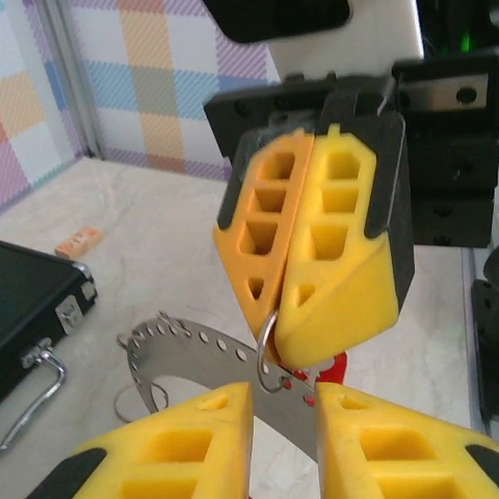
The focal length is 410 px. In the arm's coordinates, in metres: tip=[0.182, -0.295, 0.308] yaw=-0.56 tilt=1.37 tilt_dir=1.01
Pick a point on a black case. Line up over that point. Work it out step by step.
Black case: at (9, 288)
Going straight down, the gripper lands: below the picture
Gap right in the picture ~ -0.286 m
Gap up in the picture ~ 0.267 m
Picture right, in the arm's axes = (cos(yaw), sin(yaw)) = (cos(-0.56), sin(-0.56)) = (0.847, -0.531)
Picture up, in the arm's axes = (-sin(yaw), cos(yaw)) = (0.531, 0.847)
Move = gap right * picture right + gap up * picture up = -0.286 * (0.847, -0.531) + 0.267 * (0.531, 0.847) = (-0.100, 0.378) m
Target = tip + move = (0.182, -0.295) + (-0.100, 0.378) = (0.082, 0.083) m
Distance to move = sqrt((-0.100)**2 + 0.378**2) = 0.391 m
Lined up before moving (within 0.02 m)? 0.391 >= 0.02, so no
